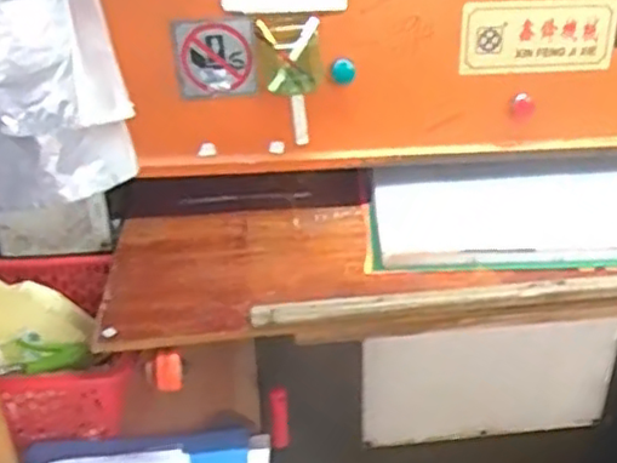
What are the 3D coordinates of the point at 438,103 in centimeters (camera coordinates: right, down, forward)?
(22.4, -22.0, 128.9)

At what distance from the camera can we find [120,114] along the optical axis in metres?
0.920

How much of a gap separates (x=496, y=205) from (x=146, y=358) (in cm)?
66.2

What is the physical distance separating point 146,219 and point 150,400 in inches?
13.15

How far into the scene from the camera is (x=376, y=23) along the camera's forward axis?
1.200 meters

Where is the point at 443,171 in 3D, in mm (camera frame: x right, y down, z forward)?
(248, -110, 1370)

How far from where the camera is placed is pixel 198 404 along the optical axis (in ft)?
4.184

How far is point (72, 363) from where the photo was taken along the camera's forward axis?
1.270m

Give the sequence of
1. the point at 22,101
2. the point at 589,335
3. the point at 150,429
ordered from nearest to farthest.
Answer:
the point at 22,101, the point at 150,429, the point at 589,335

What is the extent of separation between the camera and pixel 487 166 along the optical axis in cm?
136.0

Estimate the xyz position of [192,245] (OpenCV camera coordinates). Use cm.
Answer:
(-19.0, 2.4, 126.4)

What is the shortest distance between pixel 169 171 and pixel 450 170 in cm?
49.8

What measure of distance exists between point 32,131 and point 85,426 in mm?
504

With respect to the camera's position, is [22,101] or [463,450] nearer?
[22,101]

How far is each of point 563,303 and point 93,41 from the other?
71.4 centimetres

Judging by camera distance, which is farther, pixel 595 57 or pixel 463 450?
pixel 463 450

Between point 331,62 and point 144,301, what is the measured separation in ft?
1.555

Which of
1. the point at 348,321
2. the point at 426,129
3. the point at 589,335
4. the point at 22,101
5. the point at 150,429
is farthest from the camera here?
the point at 589,335

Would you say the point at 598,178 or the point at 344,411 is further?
the point at 344,411

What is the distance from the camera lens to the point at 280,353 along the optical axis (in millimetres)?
1431

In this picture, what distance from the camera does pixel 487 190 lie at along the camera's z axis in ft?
4.458

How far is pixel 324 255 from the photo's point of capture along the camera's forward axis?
4.033 feet

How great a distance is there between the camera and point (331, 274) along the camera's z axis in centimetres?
117.7
